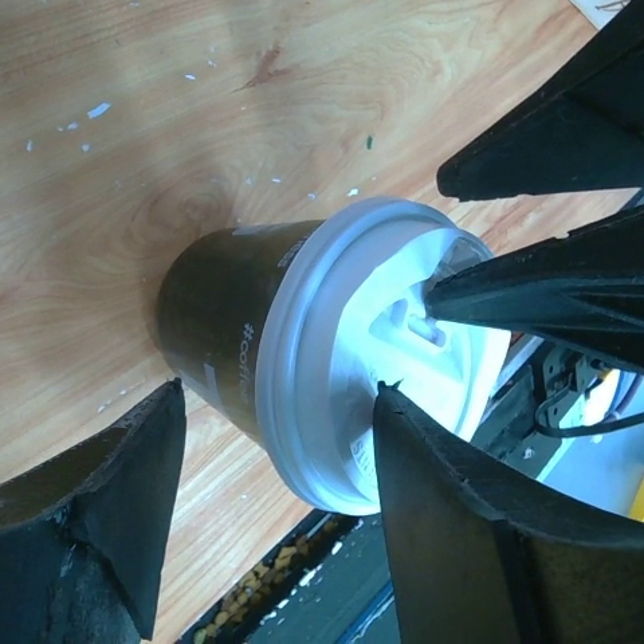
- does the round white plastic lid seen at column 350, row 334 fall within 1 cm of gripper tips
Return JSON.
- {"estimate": false}
